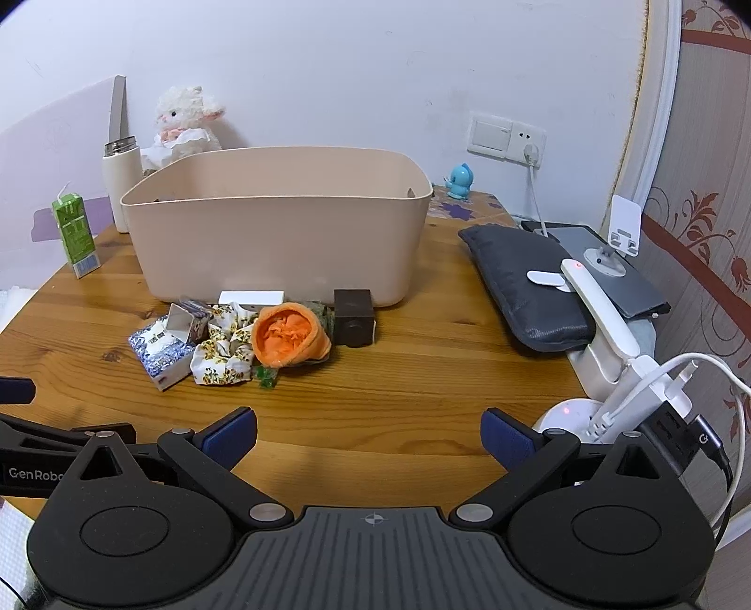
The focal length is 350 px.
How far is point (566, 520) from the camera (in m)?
0.05
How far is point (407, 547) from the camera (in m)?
0.05
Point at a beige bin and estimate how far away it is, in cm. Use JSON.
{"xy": [301, 221], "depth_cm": 26.2}
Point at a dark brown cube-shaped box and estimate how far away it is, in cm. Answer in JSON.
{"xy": [353, 306], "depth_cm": 29.6}
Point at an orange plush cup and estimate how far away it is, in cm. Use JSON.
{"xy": [287, 335], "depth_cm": 25.8}
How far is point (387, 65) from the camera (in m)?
0.55
